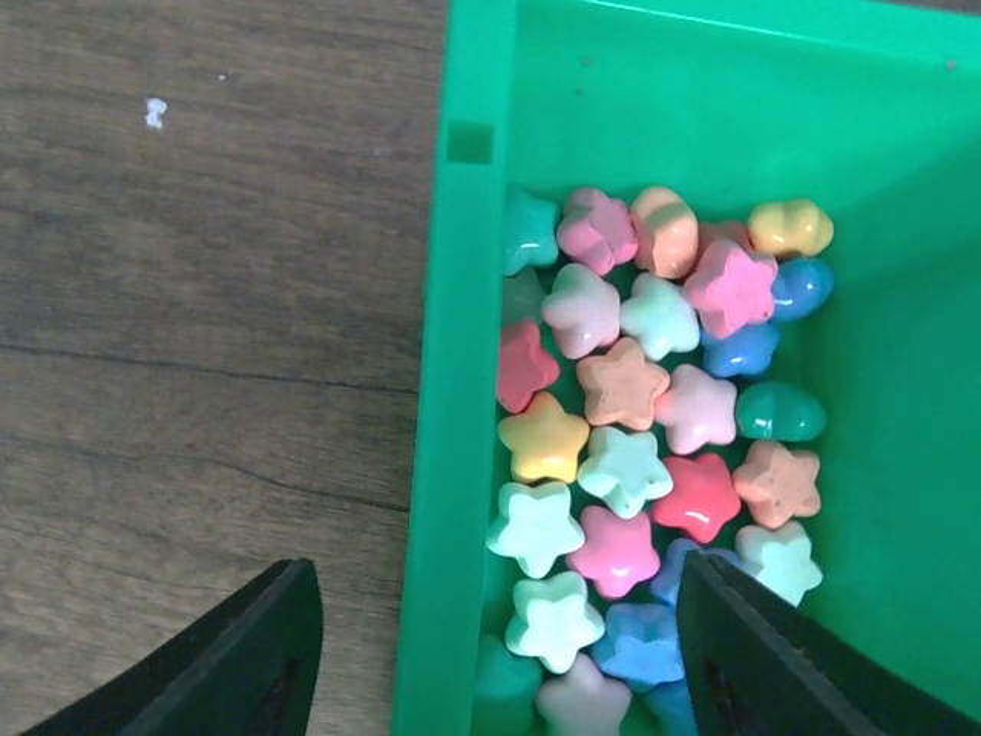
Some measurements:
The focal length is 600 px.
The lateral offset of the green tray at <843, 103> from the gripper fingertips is 7 cm to the right.
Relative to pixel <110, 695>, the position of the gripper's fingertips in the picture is higher.
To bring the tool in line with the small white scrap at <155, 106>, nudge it left.
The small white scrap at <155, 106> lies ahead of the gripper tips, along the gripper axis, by 10 cm.
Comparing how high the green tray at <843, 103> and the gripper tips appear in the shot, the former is higher.
